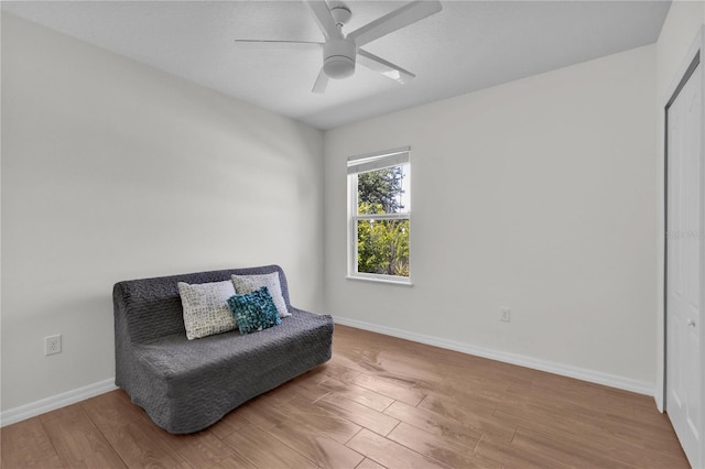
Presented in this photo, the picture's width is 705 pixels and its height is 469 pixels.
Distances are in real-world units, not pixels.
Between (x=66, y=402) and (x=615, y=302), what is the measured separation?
3.94 m

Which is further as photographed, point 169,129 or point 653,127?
point 169,129

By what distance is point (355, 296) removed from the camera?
155 inches

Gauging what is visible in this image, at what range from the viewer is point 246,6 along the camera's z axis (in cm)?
189

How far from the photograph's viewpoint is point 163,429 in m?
1.90

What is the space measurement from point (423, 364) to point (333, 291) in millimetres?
1653

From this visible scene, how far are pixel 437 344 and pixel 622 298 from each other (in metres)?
1.57

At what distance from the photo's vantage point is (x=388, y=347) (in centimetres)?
325

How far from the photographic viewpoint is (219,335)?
2.44 meters

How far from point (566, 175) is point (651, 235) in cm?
69

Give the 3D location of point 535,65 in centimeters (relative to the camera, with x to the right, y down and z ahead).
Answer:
(146, -134, 258)

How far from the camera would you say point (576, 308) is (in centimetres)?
258

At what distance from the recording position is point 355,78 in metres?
2.80

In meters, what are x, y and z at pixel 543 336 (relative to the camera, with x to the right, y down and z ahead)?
(1.60, 0.85, 2.72)

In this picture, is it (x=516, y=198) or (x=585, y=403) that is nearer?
(x=585, y=403)

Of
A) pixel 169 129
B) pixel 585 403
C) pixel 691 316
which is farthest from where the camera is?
pixel 169 129

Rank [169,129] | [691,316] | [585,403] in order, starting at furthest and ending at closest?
[169,129] → [585,403] → [691,316]

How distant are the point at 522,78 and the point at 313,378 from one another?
3.06 metres

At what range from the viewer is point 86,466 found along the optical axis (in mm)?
1612

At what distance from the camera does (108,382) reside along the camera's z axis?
2.39 metres

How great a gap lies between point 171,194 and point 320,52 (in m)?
1.68

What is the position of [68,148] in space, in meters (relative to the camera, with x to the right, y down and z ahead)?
(-1.94, -0.59, 2.22)

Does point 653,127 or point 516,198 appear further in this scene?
point 516,198
